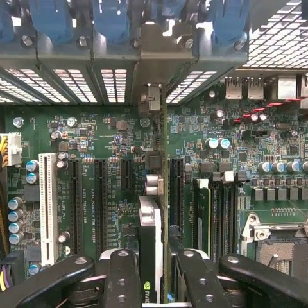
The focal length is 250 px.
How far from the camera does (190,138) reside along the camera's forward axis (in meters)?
0.212

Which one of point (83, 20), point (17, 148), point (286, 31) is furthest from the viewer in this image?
point (17, 148)

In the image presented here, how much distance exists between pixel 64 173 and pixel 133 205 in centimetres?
6.1

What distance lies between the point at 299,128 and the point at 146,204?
0.526 feet

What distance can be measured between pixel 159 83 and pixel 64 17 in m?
0.060

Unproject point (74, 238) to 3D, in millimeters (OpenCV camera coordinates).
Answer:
(-65, 69, 201)

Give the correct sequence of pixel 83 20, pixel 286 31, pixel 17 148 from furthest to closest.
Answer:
pixel 17 148
pixel 286 31
pixel 83 20

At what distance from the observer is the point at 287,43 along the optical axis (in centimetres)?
13.9

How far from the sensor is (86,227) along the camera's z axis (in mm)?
203

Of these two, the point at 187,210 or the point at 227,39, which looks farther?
the point at 187,210

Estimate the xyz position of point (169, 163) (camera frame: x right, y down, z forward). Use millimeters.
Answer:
(13, 8, 209)

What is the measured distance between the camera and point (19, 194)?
0.196 metres

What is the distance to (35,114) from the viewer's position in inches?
7.73

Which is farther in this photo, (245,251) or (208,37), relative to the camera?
(245,251)

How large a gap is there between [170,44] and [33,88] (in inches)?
3.48

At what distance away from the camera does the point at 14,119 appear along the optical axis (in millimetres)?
194

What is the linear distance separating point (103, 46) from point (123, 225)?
0.492 ft

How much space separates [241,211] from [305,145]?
0.081 metres

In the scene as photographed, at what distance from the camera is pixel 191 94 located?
0.546 feet

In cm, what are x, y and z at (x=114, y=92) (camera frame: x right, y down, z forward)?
(-2.5, -3.8, 15.6)

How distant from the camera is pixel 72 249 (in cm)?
20.2

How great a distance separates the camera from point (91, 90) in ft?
0.488

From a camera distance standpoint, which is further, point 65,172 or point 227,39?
point 65,172
